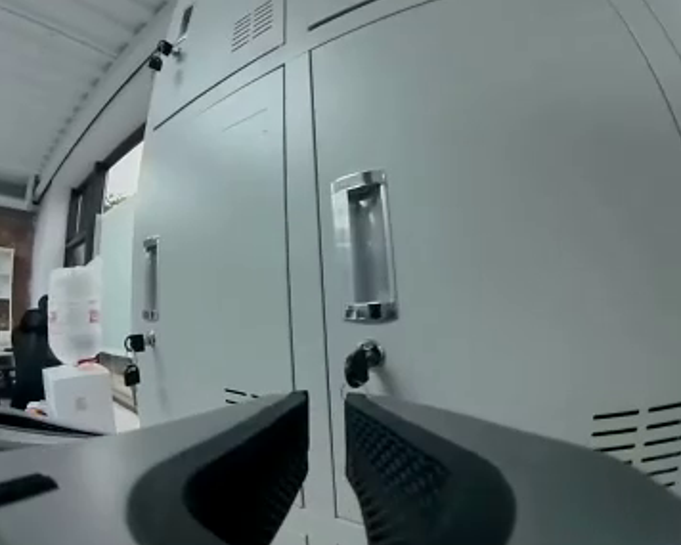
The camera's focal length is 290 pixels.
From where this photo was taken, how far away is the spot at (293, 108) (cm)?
24.1 cm
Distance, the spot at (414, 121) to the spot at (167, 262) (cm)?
30.8 cm
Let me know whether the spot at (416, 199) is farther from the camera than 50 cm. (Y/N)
N
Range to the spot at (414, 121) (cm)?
19.1 cm
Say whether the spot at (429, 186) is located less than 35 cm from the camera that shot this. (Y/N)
Y
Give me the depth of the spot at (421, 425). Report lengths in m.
0.081 m
